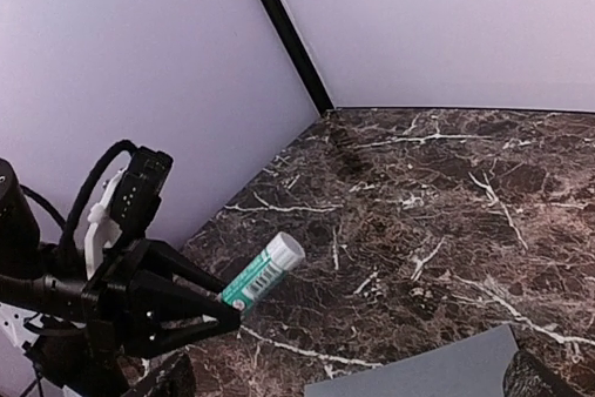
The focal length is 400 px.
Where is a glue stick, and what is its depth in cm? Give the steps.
Location: (282, 254)
Edge pixels: (251, 262), (275, 286)
Apparent span = sqrt((275 - 251)^2 + (286 - 262)^2) = 34 px
Real span: about 2.3 cm
Distance = focal length * real span / apparent span = 400 * 2.3 / 34 = 27.1 cm
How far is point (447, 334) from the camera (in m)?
0.375
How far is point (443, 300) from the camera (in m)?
0.410
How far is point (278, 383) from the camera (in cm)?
40.1
